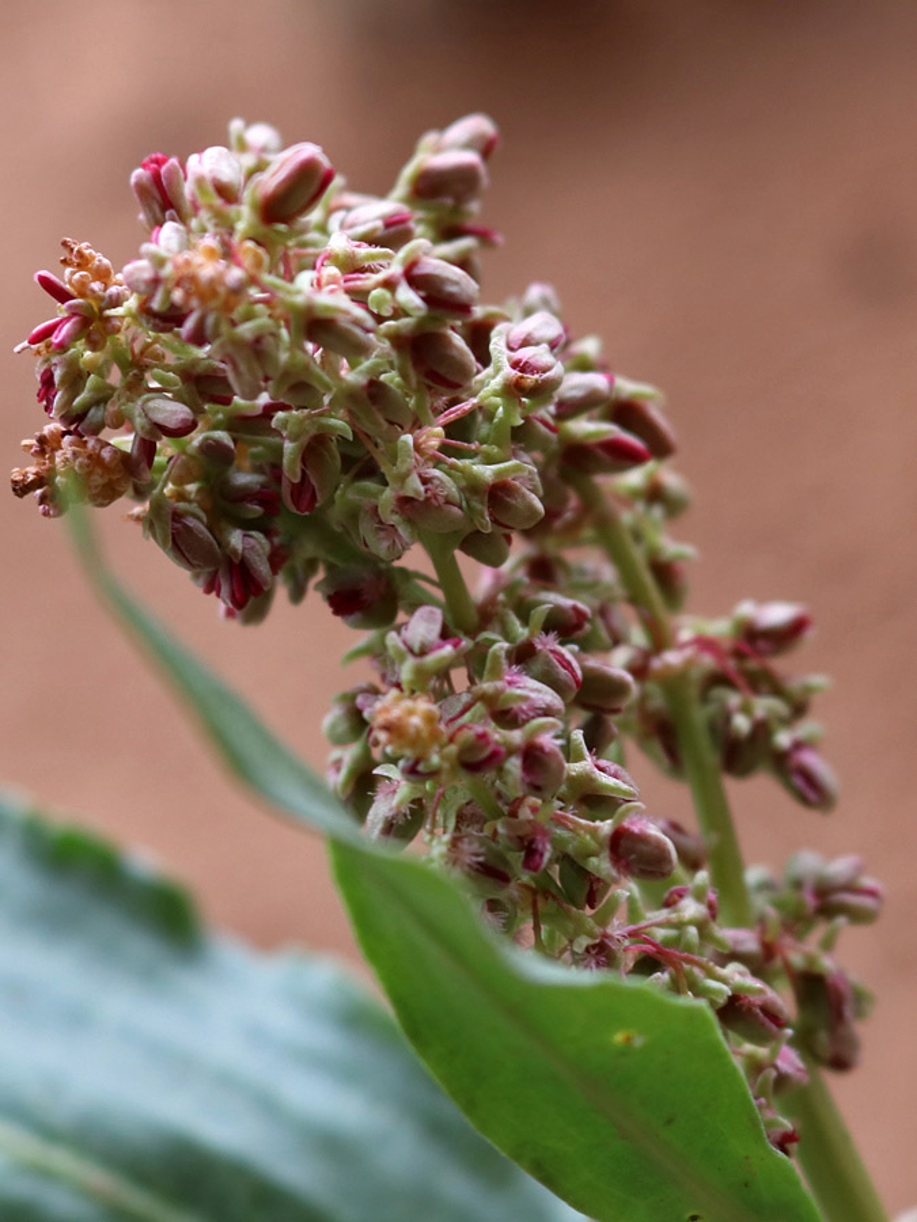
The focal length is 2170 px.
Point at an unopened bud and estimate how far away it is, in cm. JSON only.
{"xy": [292, 183], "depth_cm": 6.6}
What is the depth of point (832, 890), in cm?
8.6
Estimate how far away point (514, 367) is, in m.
0.070
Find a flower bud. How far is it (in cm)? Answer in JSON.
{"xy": [828, 1017], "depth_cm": 8.2}
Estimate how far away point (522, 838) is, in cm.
6.8
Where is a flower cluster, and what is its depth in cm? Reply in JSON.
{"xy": [503, 466], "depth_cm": 7.0}
